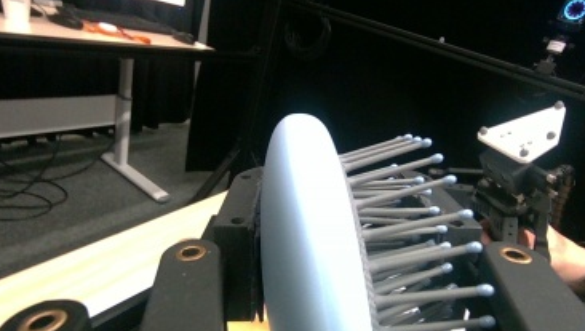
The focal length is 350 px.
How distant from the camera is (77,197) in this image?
153.3 centimetres

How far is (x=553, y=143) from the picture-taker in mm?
270

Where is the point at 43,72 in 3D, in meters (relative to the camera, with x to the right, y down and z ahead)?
(-0.987, -0.368, 1.401)

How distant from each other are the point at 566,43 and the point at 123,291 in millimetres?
1257

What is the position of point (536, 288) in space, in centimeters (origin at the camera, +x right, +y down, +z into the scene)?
(4.6, 2.3, 6.4)

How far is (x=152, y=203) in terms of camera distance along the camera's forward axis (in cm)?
161.9

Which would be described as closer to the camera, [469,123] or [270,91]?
[469,123]

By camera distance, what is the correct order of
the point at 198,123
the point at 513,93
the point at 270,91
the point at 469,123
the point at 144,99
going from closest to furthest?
the point at 513,93
the point at 469,123
the point at 270,91
the point at 198,123
the point at 144,99

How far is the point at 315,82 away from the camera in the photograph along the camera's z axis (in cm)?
143.5

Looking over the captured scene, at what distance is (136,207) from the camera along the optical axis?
1.577 metres

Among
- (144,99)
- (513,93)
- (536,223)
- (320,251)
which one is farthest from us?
(144,99)

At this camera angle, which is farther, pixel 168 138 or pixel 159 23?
pixel 168 138

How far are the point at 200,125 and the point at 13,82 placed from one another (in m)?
0.711

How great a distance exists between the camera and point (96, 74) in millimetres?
1559

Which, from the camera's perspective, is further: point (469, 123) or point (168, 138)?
point (168, 138)

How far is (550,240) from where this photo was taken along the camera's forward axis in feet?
1.040

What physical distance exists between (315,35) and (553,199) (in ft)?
4.024

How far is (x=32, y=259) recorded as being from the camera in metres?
1.195

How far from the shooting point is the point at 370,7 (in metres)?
1.273

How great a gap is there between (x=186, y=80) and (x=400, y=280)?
242.6 cm

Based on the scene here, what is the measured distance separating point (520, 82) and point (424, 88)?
289 millimetres

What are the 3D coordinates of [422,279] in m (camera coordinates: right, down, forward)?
(0.029, 0.026, 0.077)

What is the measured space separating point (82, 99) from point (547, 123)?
5.611 feet
